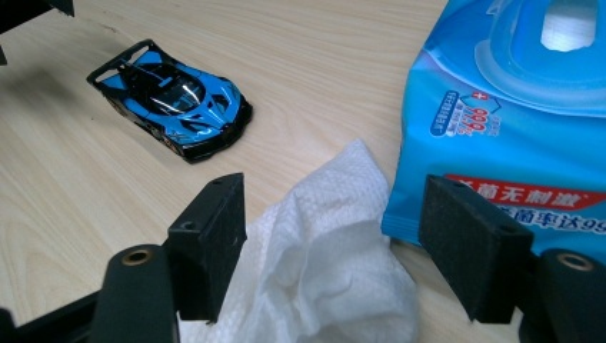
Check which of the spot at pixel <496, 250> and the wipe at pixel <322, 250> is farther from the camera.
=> The wipe at pixel <322, 250>
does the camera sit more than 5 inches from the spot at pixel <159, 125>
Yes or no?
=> Yes
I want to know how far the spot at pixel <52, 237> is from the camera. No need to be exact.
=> 21 centimetres
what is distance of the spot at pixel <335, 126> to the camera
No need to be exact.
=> 22 centimetres
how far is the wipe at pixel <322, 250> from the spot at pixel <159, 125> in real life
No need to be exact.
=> 15 centimetres
